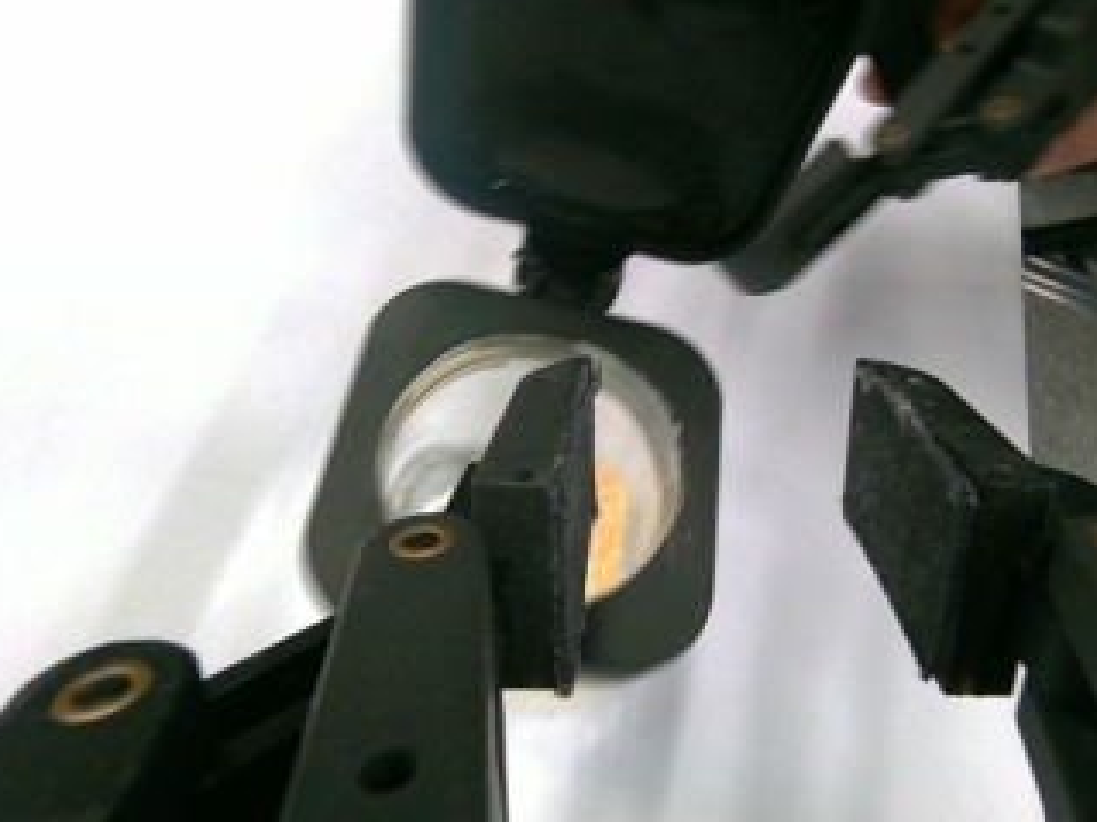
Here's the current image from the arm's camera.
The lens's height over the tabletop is 8.5 inches.
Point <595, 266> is 3.4 inches above the tabletop.
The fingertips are 4.7 inches off the tabletop.
